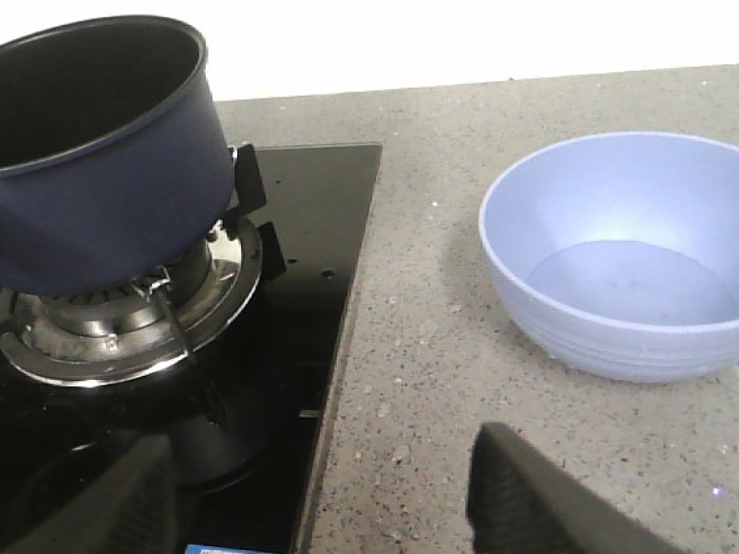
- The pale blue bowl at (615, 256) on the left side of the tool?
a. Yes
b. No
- b
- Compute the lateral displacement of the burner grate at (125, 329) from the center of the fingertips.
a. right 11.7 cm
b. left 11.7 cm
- b
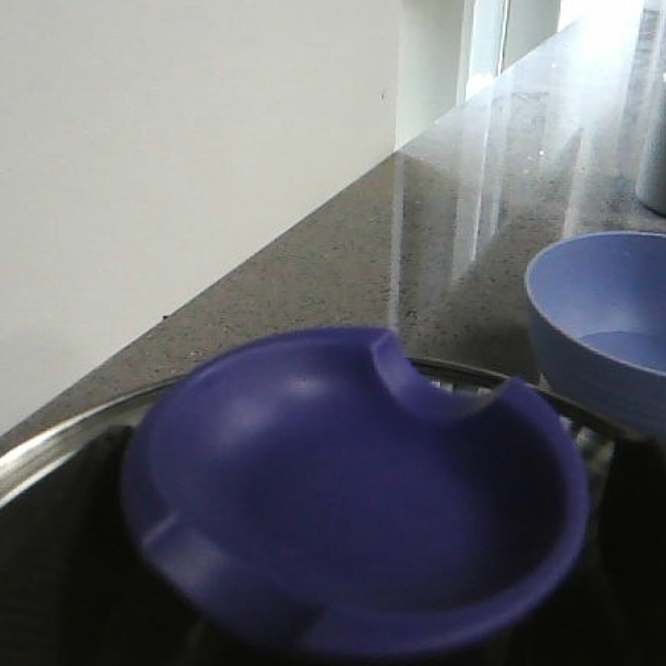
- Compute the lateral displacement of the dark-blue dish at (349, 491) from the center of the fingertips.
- left 0.4 cm
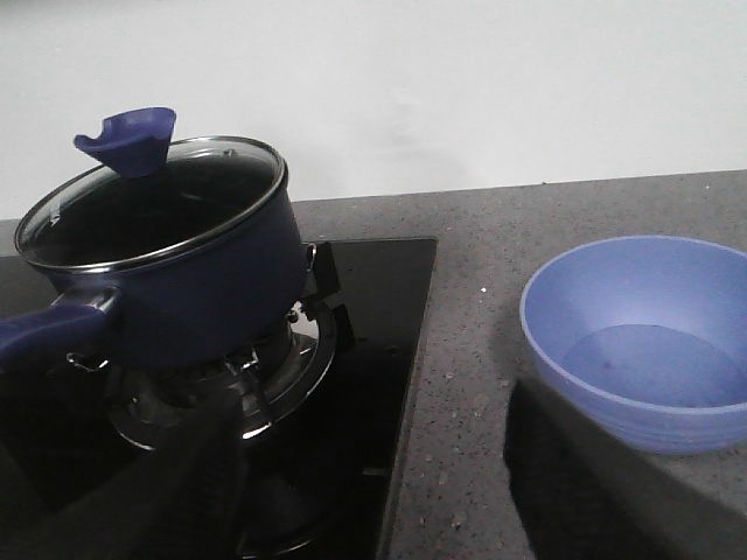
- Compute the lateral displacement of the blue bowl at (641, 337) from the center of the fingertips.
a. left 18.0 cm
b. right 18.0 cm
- b
